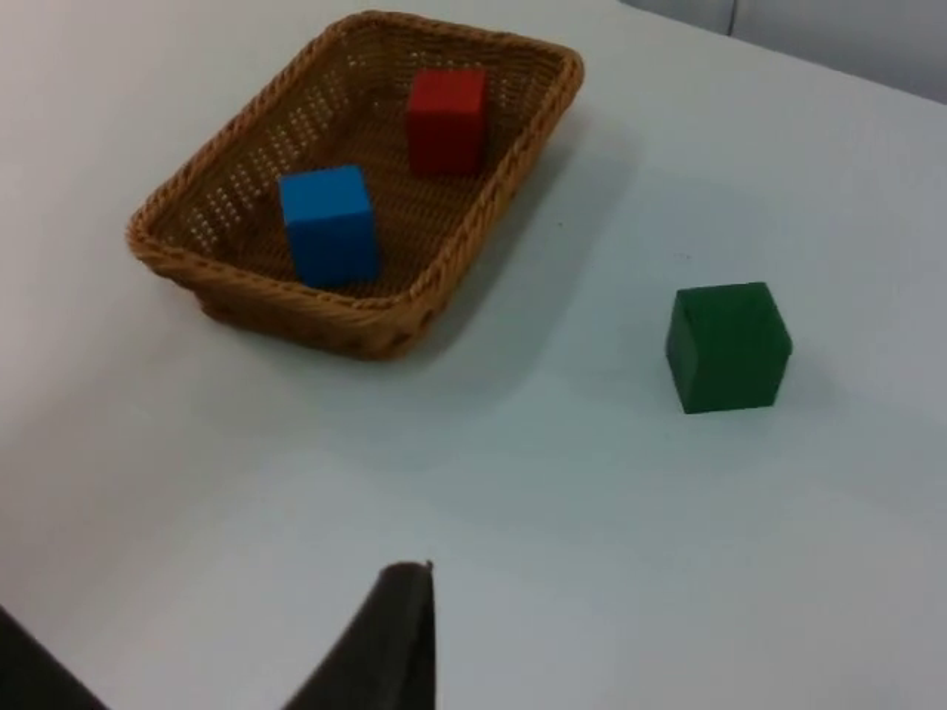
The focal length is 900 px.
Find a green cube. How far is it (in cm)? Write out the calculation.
Position in the image: (728, 336)
Edges: (666, 353), (790, 341)
Size in pixels = √((790 − 666)² + (353 − 341)²) = 125 px
Real size ≈ 7.0 cm
Distance = focal length × real size / size in pixels = 900 × 7.0 / 125 = 50.4 cm
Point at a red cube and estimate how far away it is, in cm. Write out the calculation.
Position in the image: (449, 96)
Edges: (446, 70), (446, 173)
Size in pixels = 173 − 70 = 103 px
Real size ≈ 6.9 cm
Distance = focal length × real size / size in pixels = 900 × 6.9 / 103 = 60.3 cm
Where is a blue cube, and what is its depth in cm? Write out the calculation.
Position in the image: (327, 207)
Edges: (321, 171), (340, 285)
Size in pixels = √((340 − 321)² + (285 − 171)²) = 116 px
Real size ≈ 6.9 cm
Distance = focal length × real size / size in pixels = 900 × 6.9 / 116 = 53.5 cm
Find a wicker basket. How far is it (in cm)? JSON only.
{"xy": [209, 232], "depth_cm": 56.8}
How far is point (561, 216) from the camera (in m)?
0.612
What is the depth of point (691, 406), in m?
0.489
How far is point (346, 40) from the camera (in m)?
0.665
